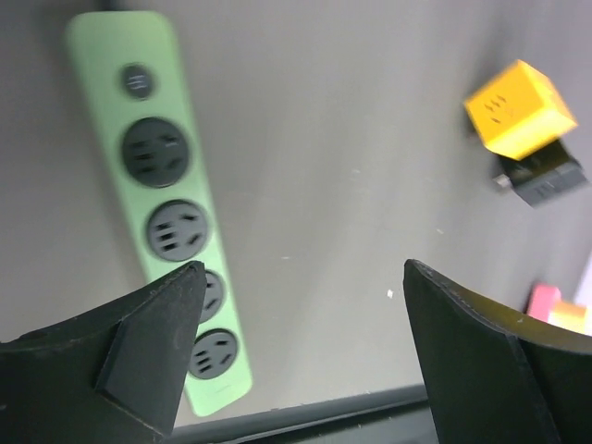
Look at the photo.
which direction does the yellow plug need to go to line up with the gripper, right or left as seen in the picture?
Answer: left
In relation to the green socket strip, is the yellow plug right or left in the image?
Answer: right
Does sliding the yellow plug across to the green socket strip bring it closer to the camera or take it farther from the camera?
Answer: closer
